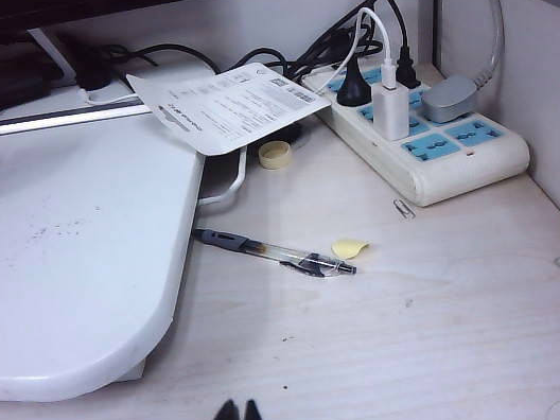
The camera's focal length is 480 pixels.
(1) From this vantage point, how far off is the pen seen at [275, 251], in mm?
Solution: 360 millimetres
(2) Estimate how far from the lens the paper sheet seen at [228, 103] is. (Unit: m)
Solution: 0.452 metres
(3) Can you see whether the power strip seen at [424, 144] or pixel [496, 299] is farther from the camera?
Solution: the power strip seen at [424, 144]
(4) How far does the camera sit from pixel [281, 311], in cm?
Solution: 31.0 centimetres
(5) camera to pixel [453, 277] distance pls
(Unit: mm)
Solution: 312 millimetres
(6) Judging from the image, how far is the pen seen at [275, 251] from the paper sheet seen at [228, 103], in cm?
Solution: 16.6 centimetres
